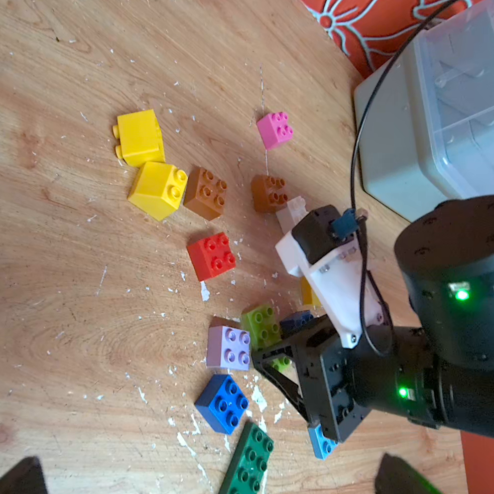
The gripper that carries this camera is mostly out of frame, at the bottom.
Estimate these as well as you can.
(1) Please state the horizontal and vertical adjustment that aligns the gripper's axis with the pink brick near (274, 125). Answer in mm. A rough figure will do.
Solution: right 77 millimeters and up 66 millimeters
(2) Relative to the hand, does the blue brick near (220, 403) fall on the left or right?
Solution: right
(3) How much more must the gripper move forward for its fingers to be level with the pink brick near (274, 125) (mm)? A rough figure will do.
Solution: 355 millimeters
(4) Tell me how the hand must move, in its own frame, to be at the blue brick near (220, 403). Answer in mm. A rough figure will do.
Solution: right 11 millimeters, down 114 millimeters and forward 136 millimeters
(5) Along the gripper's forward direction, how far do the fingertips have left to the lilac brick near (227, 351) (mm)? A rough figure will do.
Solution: 166 millimeters
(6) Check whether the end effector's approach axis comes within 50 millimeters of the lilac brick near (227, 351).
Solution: no
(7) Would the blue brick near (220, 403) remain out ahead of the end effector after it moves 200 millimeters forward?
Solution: no
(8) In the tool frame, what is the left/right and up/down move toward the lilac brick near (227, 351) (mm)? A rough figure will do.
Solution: right 17 millimeters and down 88 millimeters
